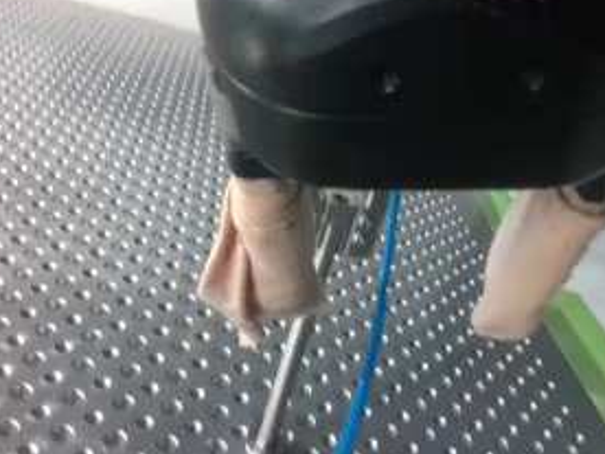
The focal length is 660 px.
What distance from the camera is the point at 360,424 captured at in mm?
310

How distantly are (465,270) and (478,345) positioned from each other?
0.090m

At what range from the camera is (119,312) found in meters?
0.342

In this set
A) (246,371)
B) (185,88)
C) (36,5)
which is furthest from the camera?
(36,5)

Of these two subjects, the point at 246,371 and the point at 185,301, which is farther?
the point at 185,301

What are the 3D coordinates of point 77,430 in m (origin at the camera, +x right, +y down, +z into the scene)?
(-0.089, 0.081, 0.273)

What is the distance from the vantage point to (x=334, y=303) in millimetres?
393

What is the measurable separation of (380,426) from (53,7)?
2.077ft

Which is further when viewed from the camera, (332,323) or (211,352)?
(332,323)

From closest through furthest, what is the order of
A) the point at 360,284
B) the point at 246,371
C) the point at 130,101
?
the point at 246,371
the point at 360,284
the point at 130,101

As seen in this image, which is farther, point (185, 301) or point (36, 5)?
point (36, 5)

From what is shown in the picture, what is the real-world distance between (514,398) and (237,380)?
0.503 feet

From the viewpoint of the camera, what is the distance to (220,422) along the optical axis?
0.961 feet

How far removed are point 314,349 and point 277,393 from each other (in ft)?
0.290

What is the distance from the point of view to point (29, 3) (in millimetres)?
745

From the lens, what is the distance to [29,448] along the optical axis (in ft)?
0.858

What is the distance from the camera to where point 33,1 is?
0.760m

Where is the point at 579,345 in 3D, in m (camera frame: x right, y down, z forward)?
(0.181, 0.078, 0.420)

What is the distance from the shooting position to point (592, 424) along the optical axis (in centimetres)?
35.3

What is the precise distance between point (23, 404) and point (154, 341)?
0.067 m

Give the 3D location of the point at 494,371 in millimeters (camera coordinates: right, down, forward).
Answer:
(110, 83, 373)

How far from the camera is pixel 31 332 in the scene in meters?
0.315

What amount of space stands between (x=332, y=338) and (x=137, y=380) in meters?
0.108
